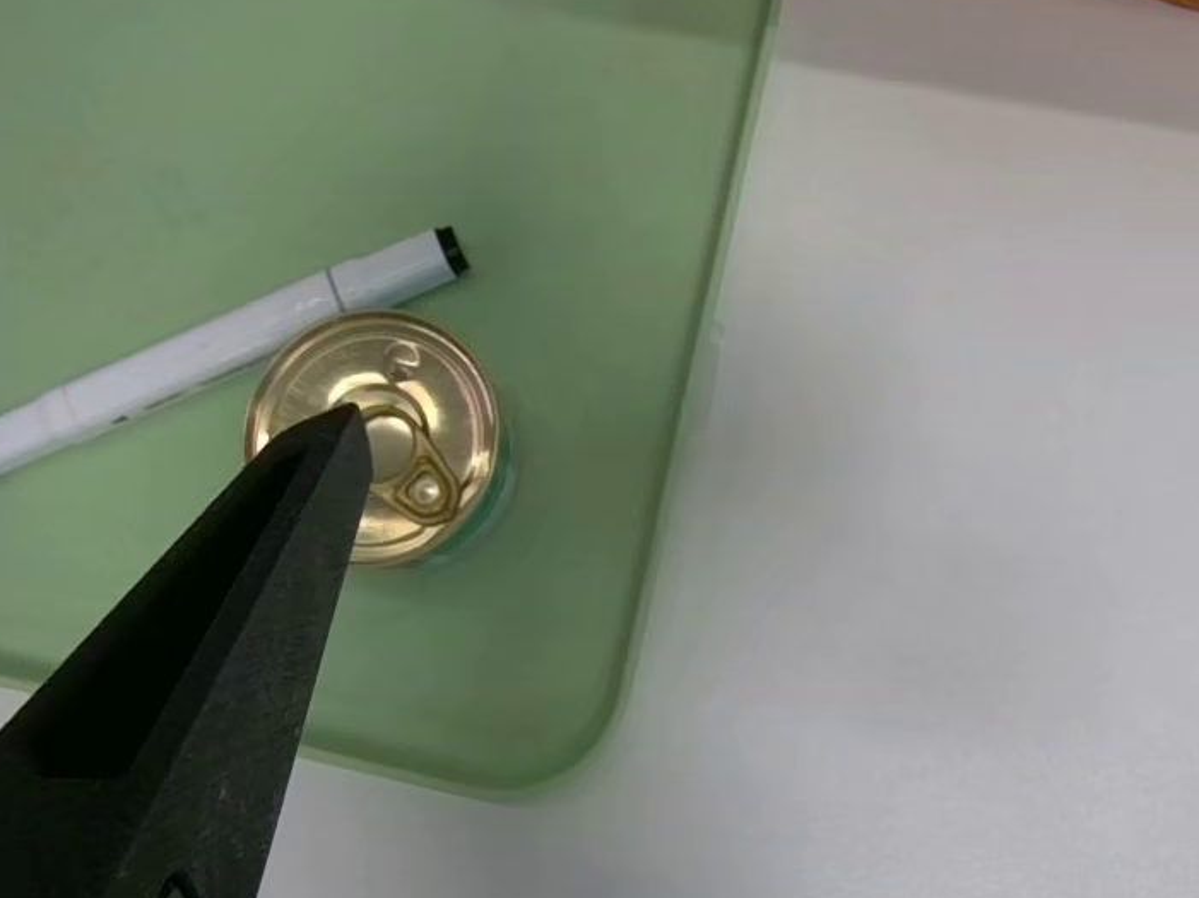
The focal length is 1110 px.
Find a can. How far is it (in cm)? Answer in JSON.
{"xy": [377, 360], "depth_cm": 28.5}
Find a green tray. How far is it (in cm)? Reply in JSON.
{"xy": [11, 103], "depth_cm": 33.9}
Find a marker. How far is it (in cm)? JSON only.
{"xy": [171, 368], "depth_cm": 30.8}
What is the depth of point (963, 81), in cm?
32.9
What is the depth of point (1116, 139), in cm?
32.4
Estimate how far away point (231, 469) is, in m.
0.317
